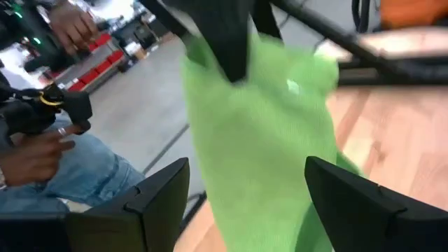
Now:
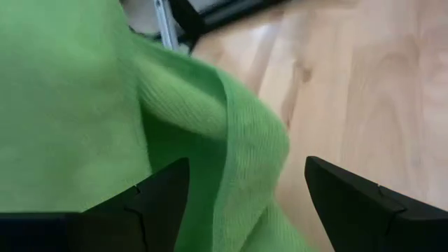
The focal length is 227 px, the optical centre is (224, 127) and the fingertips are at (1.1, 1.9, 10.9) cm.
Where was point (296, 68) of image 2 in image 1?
[373, 148]
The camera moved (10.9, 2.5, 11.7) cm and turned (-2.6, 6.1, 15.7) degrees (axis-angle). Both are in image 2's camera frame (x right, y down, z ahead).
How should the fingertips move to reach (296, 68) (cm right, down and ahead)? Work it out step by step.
In image 1: (373, 148)
Lens distortion: small
Without the rotation = (373, 148) rotated by (2.6, -6.1, -15.7) degrees = (340, 101)
Shift in x = 340 − 296 = 44 px
Pixels from centre = 340 − 224 = 116 px
Depth = (focal length × move right − pixels from centre × move ahead) ÷ shift = (227 × 10.9 − 116 × 11.7) ÷ 44 = (2474.3 − 1357.2) ÷ 44 = 1117.1 ÷ 44 = 25.4 cm
Right of the camera = (x − centre x) × depth ÷ focal length = (296 − 224) × 25.4 ÷ 227 = 8.1 cm
Down from the camera = (y − centre y) × depth ÷ focal length = (68 − 127) × 25.4 ÷ 227 = -6.6 cm
From the fingertips = (right, down, depth) − fingertips = (8.1, -6.6, 25.4) − (1.1, 1.9, 10.9) = (7.0, -8.5, 14.5) cm
Between the fingers? no
